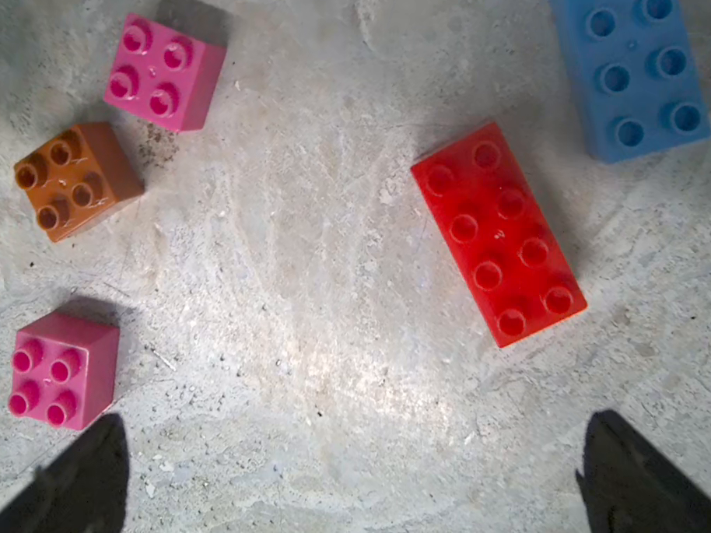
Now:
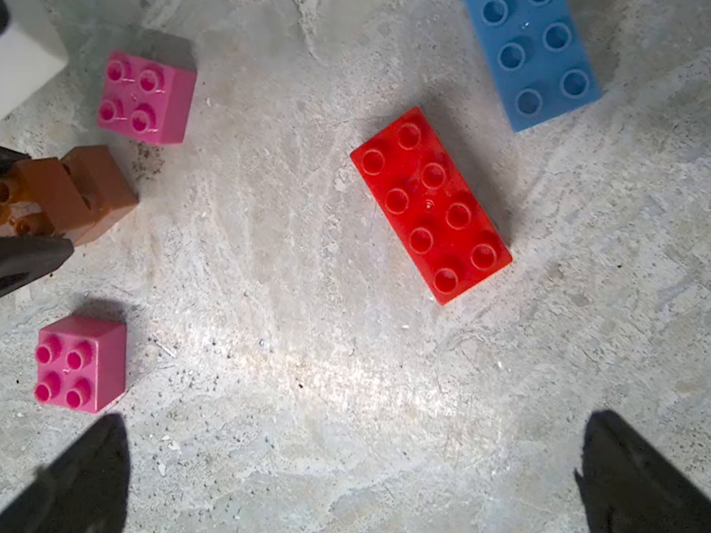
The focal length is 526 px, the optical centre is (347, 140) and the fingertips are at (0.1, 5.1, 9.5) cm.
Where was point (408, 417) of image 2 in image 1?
[438, 458]
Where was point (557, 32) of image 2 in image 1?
[672, 56]
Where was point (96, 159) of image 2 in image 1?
[96, 138]
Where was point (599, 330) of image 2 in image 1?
[662, 383]
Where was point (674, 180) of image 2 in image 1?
out of view
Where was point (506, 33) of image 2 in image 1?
[612, 50]
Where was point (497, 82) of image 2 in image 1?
[587, 102]
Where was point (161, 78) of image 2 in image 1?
[189, 54]
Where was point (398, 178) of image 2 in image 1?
[467, 203]
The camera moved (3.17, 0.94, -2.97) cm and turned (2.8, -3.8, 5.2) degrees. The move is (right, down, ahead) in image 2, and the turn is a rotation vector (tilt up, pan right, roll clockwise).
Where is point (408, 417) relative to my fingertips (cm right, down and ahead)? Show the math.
In image 1: (438, 458)
Lens distortion: small
With the camera's turn undone = (438, 458) rotated by (-2.8, 3.8, -5.2) degrees = (509, 488)
Parallax in x = 509 − 408 = 101 px
Pixels from centre = 509 − 347 = 162 px
Depth = (focal length × move right − pixels from centre × move ahead) ÷ parallax = (526 × 3.17 − 162 × (-2.97)) ÷ 101 = (1667.42 − (-481.14)) ÷ 101 = 2148.56 ÷ 101 = 21.3 cm
Right of the camera ≈ 2.4 cm
Down from the camera ≈ 10.5 cm
From the fingertips = (right, down, depth) − fingertips = (2.4, 10.5, 21.3) − (0.1, 5.1, 9.5) = (2.3, 5.4, 11.8) cm
Between the fingers? no
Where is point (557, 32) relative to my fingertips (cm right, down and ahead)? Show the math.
In image 1: (672, 56)
Lens distortion: small
With the camera's turn undone = (672, 56) rotated by (-2.8, 3.8, -5.2) degrees = (711, 47)
Parallax in x = 711 − 557 = 154 px
Pixels from centre = 711 − 347 = 364 px
Depth = (focal length × move right − pixels from centre × move ahead) ÷ parallax = (526 × 3.17 − 364 × (-2.97)) ÷ 154 = (1667.42 − (-1081.08)) ÷ 154 = 2748.5 ÷ 154 = 17.8 cm
Right of the camera ≈ 7.1 cm
Down from the camera ≈ -3.4 cm
From the fingertips = (right, down, depth) − fingertips = (7.1, -3.4, 17.8) − (0.1, 5.1, 9.5) = (7.0, -8.5, 8.3) cm
Between the fingers? no
